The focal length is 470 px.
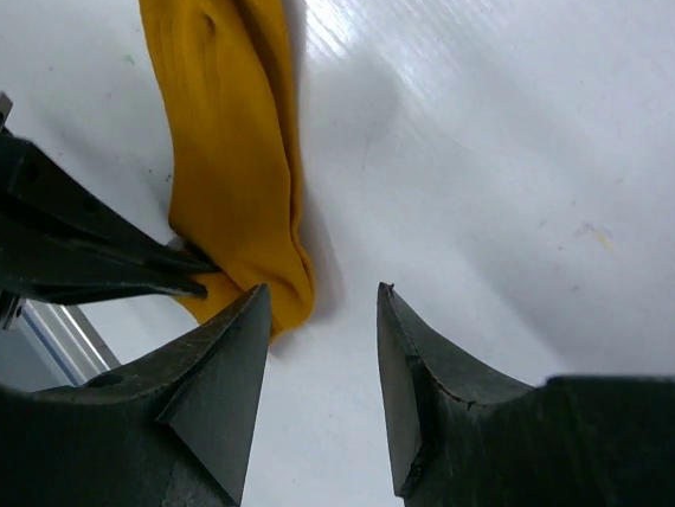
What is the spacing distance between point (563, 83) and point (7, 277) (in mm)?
209

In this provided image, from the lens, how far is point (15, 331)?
45.2 centimetres

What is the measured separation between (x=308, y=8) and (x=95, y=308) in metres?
0.291

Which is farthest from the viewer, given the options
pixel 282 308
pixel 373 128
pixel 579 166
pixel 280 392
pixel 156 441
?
pixel 280 392

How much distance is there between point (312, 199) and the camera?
228 millimetres

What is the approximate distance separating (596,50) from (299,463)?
0.278m

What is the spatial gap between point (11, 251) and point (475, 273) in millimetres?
180

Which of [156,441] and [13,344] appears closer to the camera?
[156,441]

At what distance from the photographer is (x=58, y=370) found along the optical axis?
0.425 m

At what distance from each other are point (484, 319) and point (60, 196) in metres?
0.184

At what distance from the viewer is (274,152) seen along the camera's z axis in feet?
0.718

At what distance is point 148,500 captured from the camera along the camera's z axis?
0.214ft

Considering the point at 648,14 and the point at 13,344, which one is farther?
the point at 13,344

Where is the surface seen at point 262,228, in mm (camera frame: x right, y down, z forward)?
(-38, -13, 238)

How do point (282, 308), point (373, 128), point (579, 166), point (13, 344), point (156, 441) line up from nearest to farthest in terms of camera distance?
1. point (156, 441)
2. point (579, 166)
3. point (373, 128)
4. point (282, 308)
5. point (13, 344)

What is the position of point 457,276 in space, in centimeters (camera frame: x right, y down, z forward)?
(5.2, 1.0, 20.2)

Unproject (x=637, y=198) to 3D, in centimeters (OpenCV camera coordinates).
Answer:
(10.3, -1.9, 15.8)

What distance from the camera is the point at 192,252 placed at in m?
0.267

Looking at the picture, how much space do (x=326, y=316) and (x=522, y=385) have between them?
0.584 feet

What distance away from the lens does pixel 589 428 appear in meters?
0.032

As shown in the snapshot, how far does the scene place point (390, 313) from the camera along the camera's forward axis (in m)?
0.118

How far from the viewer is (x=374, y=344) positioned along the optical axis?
23.9 centimetres
